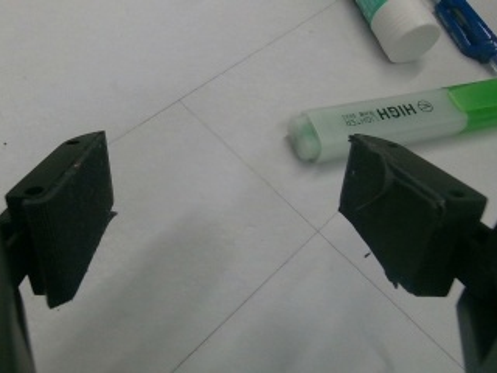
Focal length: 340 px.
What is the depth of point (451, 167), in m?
0.157
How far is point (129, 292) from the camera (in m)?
0.128
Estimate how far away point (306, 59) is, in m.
0.189
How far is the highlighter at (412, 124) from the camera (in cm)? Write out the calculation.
Physical size ≈ 2.3 cm
Edges: (406, 95), (416, 141)
Size in the image = sqrt((416 - 406)^2 + (141 - 95)^2) = 47 px
Depth = focal length * physical size / size in the image = 340 * 2.3 / 47 = 16.6 cm
